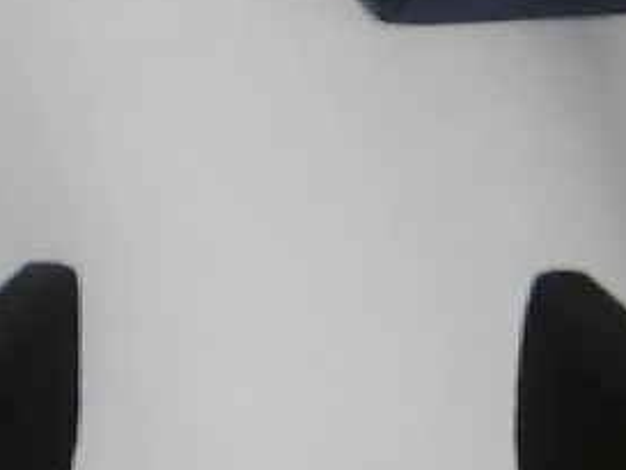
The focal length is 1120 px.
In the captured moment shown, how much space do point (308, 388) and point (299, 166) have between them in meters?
0.085

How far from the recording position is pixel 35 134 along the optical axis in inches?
17.08

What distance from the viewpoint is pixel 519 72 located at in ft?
1.545

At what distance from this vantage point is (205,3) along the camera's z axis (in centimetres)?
45.8

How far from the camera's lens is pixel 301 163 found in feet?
1.464

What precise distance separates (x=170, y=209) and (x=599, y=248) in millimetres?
170

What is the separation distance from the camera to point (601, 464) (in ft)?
0.329

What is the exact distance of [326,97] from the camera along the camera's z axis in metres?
0.455

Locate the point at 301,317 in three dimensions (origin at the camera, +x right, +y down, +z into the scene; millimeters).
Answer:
(-4, 30, 430)

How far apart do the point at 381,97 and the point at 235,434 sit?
144mm

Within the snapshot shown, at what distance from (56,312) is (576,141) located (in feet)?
1.266

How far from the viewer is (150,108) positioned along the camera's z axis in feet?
1.453

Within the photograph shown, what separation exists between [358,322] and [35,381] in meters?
0.334

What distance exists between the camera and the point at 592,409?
10.1 cm

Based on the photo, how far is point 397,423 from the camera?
42.5 cm

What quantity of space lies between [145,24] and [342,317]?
142 mm

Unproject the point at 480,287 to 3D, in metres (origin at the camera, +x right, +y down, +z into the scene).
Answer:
(0.064, 0.020, 0.443)

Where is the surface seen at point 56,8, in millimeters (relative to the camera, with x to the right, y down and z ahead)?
(-104, -92, 448)
